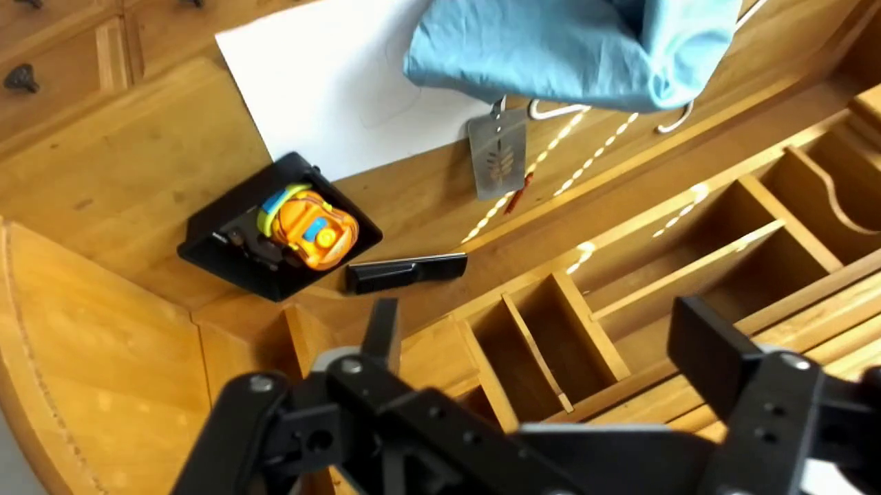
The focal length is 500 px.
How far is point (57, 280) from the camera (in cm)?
49.0
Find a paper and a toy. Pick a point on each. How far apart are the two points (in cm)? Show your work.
Paper: at (338, 107), depth ~ 51.9 cm
Toy: at (301, 222), depth ~ 51.4 cm
Gap across the image ~ 12.4 cm
Depth gap = 51.9 - 51.4 = 0.5 cm
Total distance = sqrt(gap across the image**2 + depth gap**2) = sqrt(12.4**2 + 0.5**2) = 12.4 cm
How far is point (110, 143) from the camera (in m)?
0.453
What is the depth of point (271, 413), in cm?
9.8
